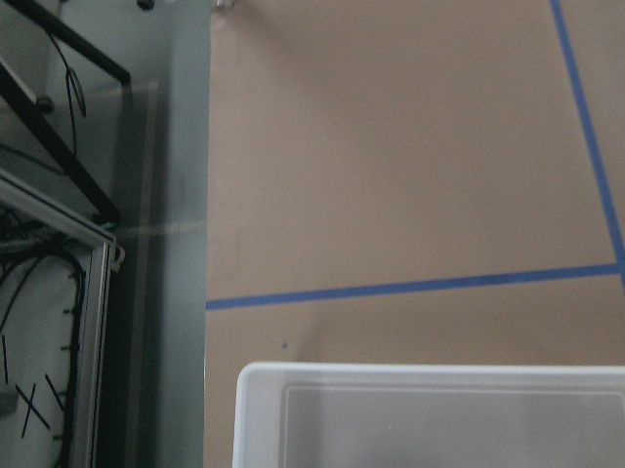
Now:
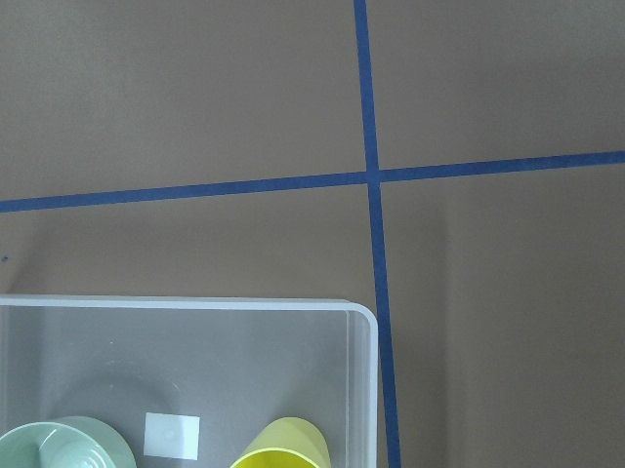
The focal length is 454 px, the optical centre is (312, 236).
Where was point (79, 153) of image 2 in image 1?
[350, 253]
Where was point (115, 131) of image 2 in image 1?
[381, 234]
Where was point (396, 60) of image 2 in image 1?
out of view
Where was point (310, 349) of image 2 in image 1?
[589, 433]
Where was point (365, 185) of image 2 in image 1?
[618, 277]
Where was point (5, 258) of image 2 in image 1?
[285, 345]
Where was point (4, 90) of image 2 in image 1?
[284, 204]
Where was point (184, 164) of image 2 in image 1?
[444, 261]
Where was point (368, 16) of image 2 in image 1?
[593, 140]
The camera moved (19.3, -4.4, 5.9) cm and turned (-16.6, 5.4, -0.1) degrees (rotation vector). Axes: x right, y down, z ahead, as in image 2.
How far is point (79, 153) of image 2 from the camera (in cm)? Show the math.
Same point in image 1: (350, 253)
Lens distortion: small
With the camera's turn undone = (350, 253) rotated by (16.6, -5.4, 0.1) degrees = (307, 119)
Parallax in x = 307 − 79 = 228 px
Pixels from centre = 307 − 312 = -5 px
Depth = (focal length × move right − pixels from centre × move ahead) / parallax = (454 × 19.3 − (-5) × 5.9) / 228 = (8762.2 − (-29.5)) / 228 = 8791.7 / 228 = 38.6 cm
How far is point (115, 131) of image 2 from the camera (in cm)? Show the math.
Same point in image 1: (381, 234)
Lens distortion: small
With the camera's turn undone = (381, 234) rotated by (16.6, -5.4, 0.1) degrees = (340, 99)
Parallax in x = 340 − 115 = 225 px
Pixels from centre = 340 − 312 = 28 px
Depth = (focal length × move right − pixels from centre × move ahead) / parallax = (454 × 19.3 − 28 × 5.9) / 225 = (8762.2 − 165.2) / 225 = 8597 / 225 = 38.2 cm
